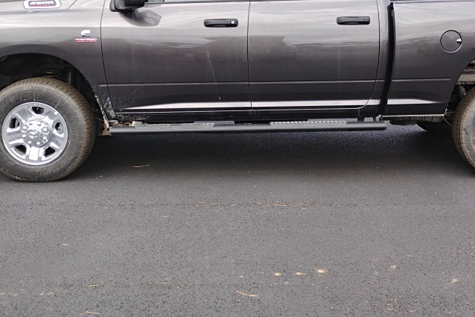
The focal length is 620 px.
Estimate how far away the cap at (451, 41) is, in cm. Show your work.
Opposite edges: (451, 30), (451, 52)
True span ≈ 18.0 cm
Span in the image = 52 - 30 = 22 px
Distance = focal length × true span / span in the image = 620 × 18.0 / 22 = 507.3 cm
